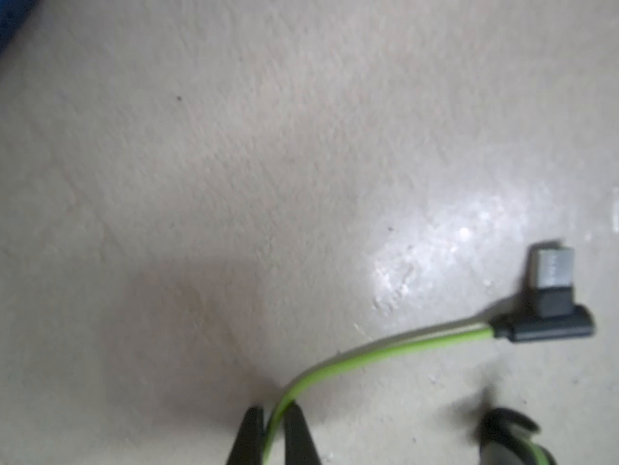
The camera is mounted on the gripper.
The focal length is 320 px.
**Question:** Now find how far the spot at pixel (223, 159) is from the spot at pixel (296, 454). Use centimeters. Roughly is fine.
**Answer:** Approx. 7 cm

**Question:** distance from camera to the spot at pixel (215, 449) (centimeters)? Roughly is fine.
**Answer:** Approx. 10 cm

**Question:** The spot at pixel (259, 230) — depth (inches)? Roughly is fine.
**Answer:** Approx. 3 in

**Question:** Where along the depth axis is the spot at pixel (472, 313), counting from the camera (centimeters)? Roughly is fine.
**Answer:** Approx. 9 cm

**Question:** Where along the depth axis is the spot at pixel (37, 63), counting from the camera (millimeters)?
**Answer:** Approx. 65 mm

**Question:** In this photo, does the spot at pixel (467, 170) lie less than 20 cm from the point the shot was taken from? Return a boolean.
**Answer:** True

